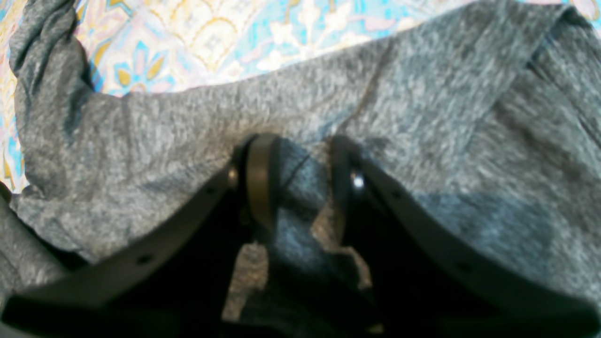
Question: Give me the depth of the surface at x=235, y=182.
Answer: 8.5 cm

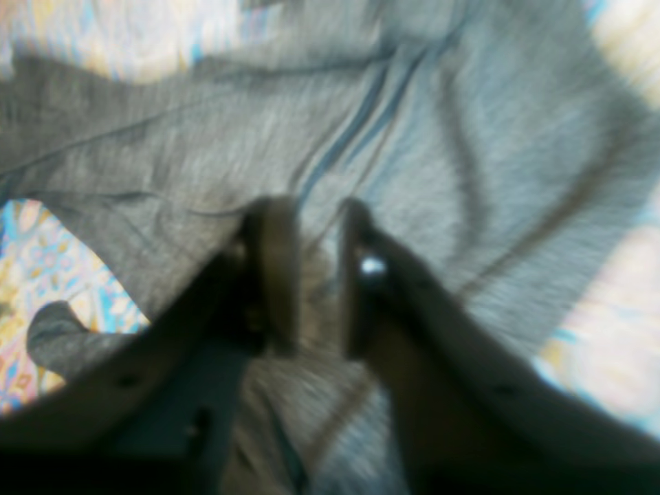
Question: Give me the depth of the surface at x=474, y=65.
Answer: 25.1 cm

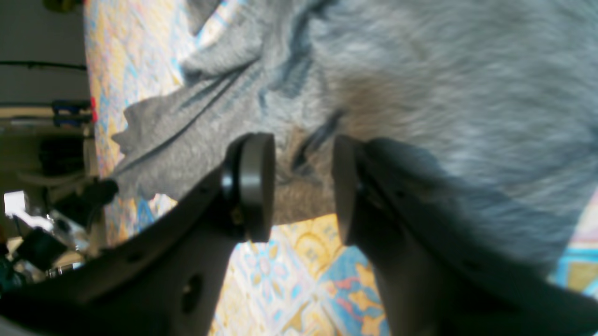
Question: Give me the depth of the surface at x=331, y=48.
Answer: 18.1 cm

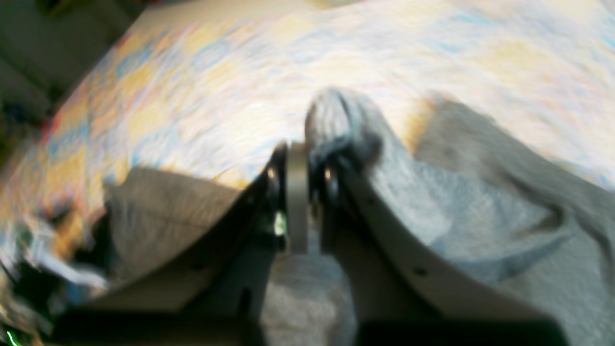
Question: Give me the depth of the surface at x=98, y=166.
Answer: 46.7 cm

